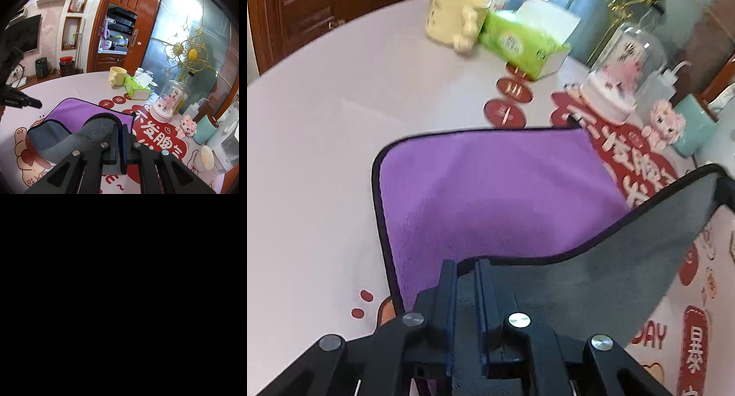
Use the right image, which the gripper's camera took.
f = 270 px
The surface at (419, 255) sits 7.5in from the camera.
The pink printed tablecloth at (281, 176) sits 7.1in from the camera.
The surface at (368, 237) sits 7.4in from the camera.
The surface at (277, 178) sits 7.0in from the camera.
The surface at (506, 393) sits 5.3in from the camera.
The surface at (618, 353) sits 2.3in from the camera.
